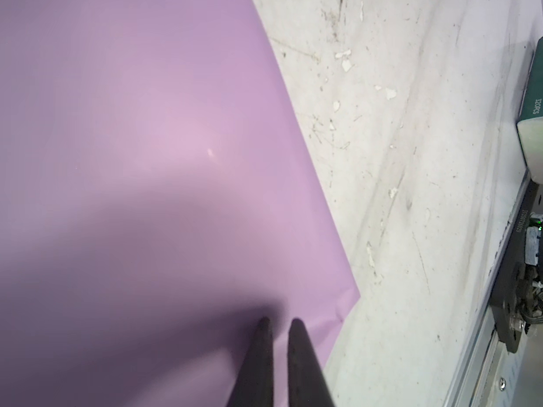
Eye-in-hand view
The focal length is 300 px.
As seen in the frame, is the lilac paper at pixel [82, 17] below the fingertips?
No.
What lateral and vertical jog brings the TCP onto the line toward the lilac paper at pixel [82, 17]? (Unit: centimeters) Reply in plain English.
3.9 cm to the left and 8.7 cm up to line up with the lilac paper.
